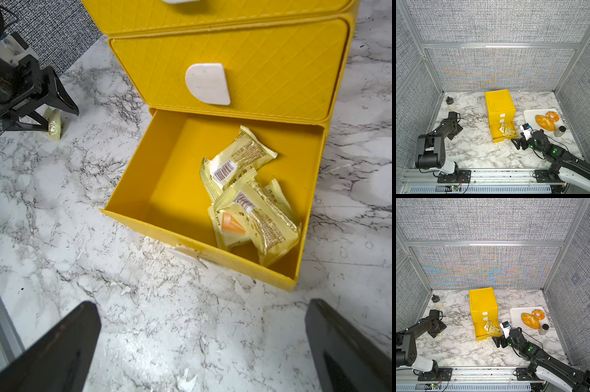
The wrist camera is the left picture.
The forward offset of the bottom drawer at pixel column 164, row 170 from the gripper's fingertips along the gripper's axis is 21.7 centimetres.
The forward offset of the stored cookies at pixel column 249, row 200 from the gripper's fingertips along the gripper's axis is 11.4 centimetres.
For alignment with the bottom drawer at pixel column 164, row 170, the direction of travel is left.
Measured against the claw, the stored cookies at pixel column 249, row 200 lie right.
